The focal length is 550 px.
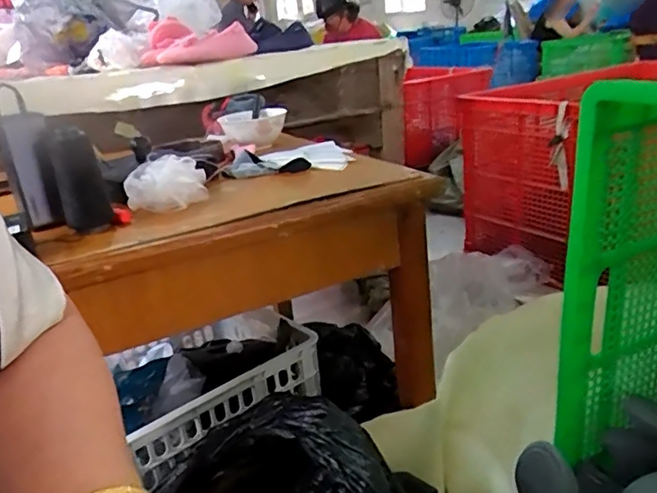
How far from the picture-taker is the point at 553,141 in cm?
157.7

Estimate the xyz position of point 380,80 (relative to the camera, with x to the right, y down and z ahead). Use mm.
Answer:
(141, -454, 1507)

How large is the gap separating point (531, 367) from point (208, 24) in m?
1.576

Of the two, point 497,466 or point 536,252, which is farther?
point 536,252

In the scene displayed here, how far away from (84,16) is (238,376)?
1226 millimetres

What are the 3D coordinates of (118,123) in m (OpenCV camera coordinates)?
(-0.440, -0.258, 1.157)

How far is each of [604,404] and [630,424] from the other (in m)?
0.046

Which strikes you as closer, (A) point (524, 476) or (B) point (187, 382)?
(A) point (524, 476)

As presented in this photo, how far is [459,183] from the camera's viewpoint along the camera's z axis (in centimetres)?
211.6

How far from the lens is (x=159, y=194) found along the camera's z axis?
64.3 cm

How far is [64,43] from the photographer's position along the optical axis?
61.81 inches

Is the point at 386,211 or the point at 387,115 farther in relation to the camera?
the point at 387,115

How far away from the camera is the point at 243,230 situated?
0.611 meters

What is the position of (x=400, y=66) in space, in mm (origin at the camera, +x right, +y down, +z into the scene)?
(198, -499, 1527)

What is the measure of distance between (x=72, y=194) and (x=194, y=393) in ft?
1.408

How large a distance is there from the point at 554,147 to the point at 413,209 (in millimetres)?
1025

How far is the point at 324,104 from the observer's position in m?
1.365

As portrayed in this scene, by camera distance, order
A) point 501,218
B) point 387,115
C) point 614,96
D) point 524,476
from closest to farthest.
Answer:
point 614,96
point 524,476
point 387,115
point 501,218

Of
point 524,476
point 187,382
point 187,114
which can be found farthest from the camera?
point 187,114

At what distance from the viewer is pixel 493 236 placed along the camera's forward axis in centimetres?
179.6

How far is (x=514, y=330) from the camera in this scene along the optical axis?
1240 mm

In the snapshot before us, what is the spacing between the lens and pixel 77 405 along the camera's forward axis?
301 mm

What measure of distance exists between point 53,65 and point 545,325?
148.4 centimetres
